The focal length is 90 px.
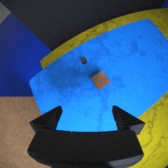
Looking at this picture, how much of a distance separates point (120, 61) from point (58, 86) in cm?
24.0

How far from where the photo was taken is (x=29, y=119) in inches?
18.57

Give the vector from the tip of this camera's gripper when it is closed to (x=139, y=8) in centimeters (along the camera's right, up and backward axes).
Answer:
(62.6, 95.7, -41.9)

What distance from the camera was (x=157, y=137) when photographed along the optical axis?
0.711ft

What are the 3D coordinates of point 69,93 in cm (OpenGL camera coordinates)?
(-5.0, -3.3, -29.5)

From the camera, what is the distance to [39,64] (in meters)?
1.056

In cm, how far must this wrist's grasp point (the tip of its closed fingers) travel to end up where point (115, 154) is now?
10.2

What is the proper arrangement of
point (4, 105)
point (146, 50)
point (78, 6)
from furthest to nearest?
point (78, 6) → point (4, 105) → point (146, 50)

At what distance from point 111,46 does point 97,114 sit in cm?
25.2

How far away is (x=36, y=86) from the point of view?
1.052 feet

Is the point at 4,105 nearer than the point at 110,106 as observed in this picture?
No

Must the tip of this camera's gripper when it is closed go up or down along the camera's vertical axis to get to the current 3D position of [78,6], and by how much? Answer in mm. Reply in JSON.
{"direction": "up", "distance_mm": 572}

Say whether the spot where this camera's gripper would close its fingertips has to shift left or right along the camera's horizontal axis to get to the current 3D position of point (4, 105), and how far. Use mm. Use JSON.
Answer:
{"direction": "left", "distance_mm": 471}

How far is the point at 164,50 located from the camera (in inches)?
9.81

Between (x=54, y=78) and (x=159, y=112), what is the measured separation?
435mm

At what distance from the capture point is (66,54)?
31.3 centimetres

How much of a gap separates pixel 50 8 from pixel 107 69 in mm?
489

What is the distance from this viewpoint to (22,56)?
45.26 inches

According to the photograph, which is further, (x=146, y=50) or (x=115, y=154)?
(x=146, y=50)

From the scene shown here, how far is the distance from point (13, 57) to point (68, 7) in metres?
1.482

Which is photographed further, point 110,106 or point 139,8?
point 139,8

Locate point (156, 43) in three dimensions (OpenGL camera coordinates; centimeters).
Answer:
(32.7, 18.7, -25.9)

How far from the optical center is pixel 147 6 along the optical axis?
0.556m

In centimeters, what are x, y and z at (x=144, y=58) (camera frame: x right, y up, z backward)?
(23.3, 10.1, -26.4)

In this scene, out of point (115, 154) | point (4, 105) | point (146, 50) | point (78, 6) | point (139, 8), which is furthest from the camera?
point (139, 8)

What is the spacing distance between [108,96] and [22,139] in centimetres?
50.7

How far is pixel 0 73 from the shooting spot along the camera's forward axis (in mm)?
1250
